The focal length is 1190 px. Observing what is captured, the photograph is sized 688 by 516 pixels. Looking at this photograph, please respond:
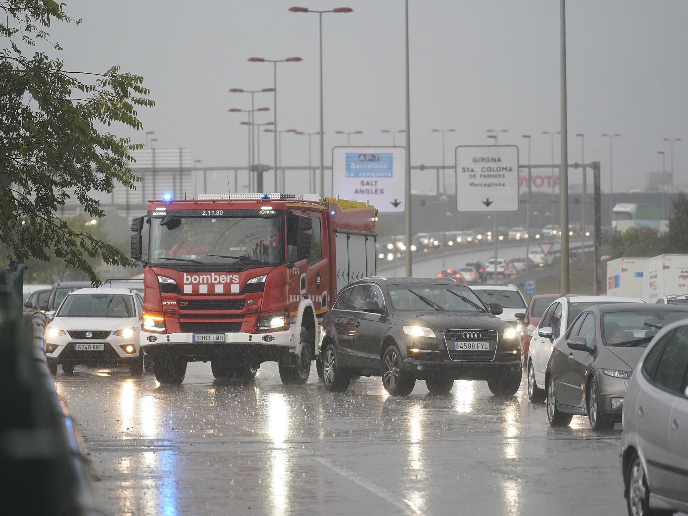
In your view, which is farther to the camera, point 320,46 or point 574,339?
point 320,46

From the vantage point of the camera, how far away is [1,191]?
11.3 m

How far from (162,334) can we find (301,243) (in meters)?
2.77

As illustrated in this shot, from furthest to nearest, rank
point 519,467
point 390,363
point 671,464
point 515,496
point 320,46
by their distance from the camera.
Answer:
1. point 320,46
2. point 390,363
3. point 519,467
4. point 515,496
5. point 671,464

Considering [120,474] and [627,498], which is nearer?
[627,498]

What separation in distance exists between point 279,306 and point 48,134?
8.33 m

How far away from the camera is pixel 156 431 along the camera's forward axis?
12.8 metres

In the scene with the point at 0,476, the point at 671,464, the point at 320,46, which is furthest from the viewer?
the point at 320,46

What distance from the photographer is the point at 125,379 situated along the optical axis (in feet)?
72.8

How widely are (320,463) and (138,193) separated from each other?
66.5 m

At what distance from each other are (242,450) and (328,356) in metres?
8.28

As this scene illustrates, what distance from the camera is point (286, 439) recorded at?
40.0 ft

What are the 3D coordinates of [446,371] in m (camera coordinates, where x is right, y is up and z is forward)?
(1.48, -1.65, 17.25)

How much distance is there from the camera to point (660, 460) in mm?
6731

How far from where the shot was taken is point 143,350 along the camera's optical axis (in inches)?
864

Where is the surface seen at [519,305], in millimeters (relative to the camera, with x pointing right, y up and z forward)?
(4291, -1167, 29136)

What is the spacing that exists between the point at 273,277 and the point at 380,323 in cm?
221

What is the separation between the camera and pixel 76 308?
23846 mm

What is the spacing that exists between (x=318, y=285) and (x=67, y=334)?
5049 mm

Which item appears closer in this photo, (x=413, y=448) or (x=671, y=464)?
(x=671, y=464)

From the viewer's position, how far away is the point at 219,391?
750 inches

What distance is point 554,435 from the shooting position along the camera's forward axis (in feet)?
41.9

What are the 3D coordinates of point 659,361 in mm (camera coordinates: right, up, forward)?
(1919, -628, 7243)
